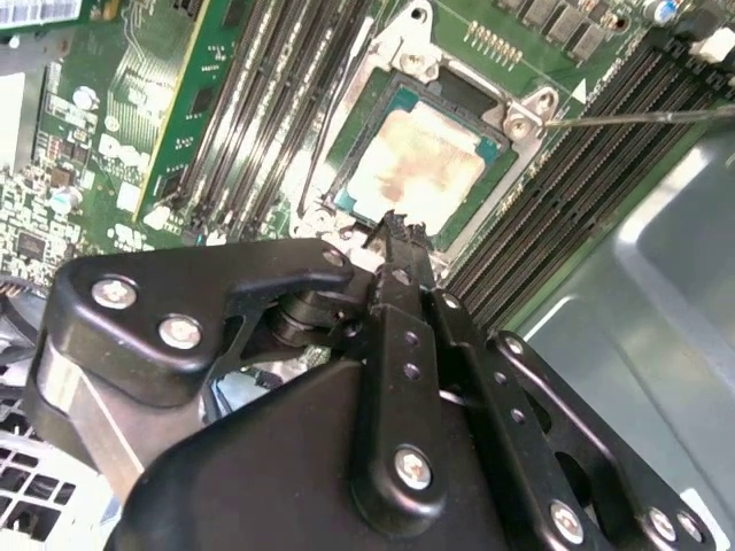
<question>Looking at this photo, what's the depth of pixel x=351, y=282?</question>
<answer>approximately 0.118 metres</answer>
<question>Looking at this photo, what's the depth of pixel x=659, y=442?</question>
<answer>approximately 0.143 metres</answer>
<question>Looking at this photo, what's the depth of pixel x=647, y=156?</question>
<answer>approximately 0.177 metres</answer>
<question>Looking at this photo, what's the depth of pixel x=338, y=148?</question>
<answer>approximately 0.176 metres</answer>
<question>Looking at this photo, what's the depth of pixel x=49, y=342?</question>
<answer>approximately 0.067 metres</answer>
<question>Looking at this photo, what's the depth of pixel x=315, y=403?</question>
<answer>approximately 0.073 metres</answer>
